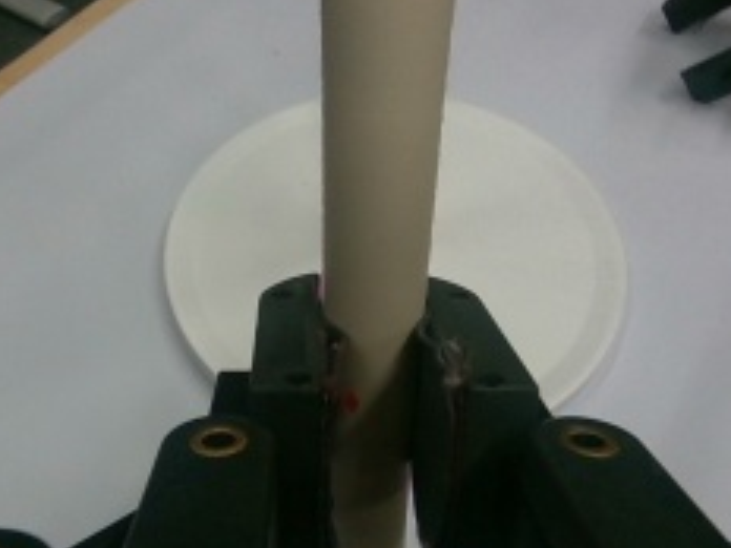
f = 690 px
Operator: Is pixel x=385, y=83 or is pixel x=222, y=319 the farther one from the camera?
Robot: Pixel x=222, y=319.
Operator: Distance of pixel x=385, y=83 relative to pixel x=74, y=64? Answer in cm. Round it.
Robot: ~40 centimeters.
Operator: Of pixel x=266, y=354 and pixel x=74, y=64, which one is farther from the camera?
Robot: Pixel x=74, y=64.
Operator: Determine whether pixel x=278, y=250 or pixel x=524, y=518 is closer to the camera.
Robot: Pixel x=524, y=518.
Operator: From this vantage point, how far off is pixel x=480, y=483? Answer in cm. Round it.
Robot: ~8 centimeters.
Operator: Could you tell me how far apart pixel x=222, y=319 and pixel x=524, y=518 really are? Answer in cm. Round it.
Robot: ~23 centimeters.
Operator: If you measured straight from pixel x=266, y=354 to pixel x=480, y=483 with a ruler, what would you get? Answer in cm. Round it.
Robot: ~3 centimeters.
